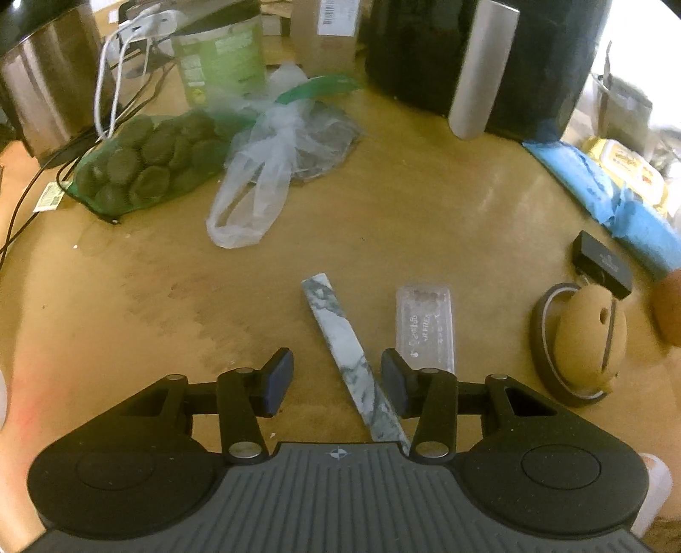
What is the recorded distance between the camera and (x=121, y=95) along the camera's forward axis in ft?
1.102

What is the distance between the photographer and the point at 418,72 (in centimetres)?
26.8

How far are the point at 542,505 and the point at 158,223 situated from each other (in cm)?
26.7

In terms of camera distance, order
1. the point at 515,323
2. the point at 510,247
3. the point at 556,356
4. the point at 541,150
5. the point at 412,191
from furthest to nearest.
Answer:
1. the point at 541,150
2. the point at 412,191
3. the point at 510,247
4. the point at 515,323
5. the point at 556,356

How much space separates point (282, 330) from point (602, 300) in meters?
0.205

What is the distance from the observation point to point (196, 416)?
0.150 meters

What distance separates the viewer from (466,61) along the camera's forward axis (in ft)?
0.624

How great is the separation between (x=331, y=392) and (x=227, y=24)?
0.322 metres

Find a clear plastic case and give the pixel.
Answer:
[425, 327]

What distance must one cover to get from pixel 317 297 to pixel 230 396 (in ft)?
0.338

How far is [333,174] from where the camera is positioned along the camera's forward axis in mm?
246

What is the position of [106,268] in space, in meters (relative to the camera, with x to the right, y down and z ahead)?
(-0.179, -0.012, 0.197)

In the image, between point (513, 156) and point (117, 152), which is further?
point (513, 156)

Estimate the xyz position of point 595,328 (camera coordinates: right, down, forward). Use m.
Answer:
(0.154, 0.027, 0.141)

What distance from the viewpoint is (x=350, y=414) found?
0.159 metres

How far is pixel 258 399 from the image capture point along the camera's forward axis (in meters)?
0.096

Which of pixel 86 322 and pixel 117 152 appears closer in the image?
pixel 86 322

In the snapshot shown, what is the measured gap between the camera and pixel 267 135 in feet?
0.755
